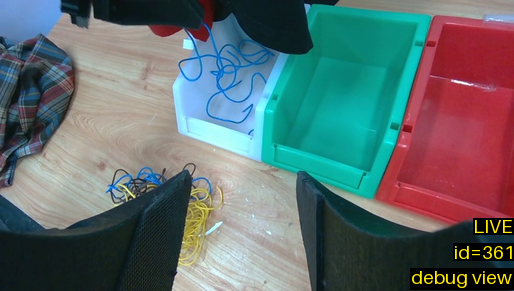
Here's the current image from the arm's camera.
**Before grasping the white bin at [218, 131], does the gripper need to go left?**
Yes.

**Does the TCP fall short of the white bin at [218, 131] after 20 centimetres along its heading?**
No.

